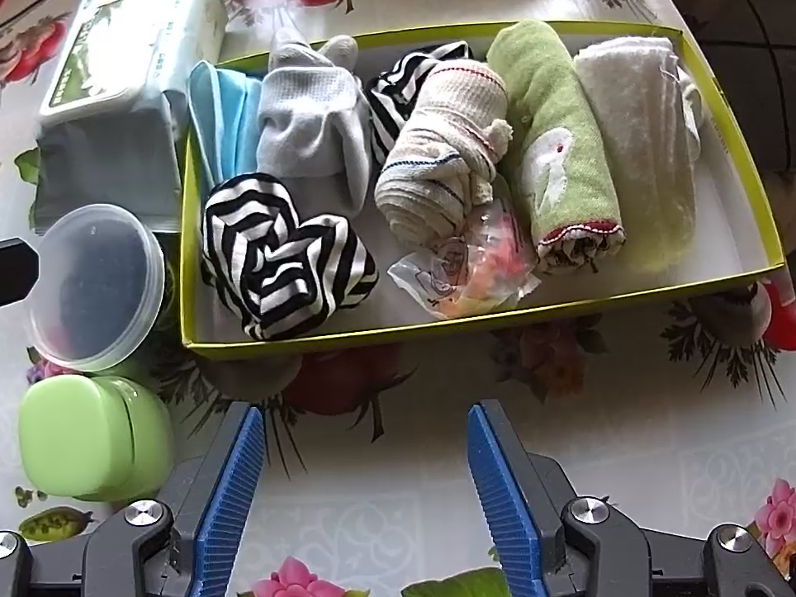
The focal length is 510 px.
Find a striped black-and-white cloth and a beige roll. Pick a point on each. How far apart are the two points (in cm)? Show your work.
Striped black-and-white cloth: pixel (281, 258), depth ≈ 19.8 cm
Beige roll: pixel (438, 151), depth ≈ 18.7 cm
Offset across the image ≈ 7.3 cm
Depth offset = 19.8 - 18.7 = 1.1 cm
Total distance = √(offset across the image² + depth offset²) = √(7.3² + 1.1²) = 7.4 cm
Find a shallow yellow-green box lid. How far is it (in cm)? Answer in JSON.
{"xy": [768, 225], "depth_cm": 19.2}
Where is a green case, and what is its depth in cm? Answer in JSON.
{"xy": [91, 436], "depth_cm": 16.6}
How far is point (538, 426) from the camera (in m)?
0.209
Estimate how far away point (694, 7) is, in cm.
35.9
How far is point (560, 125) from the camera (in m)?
0.191
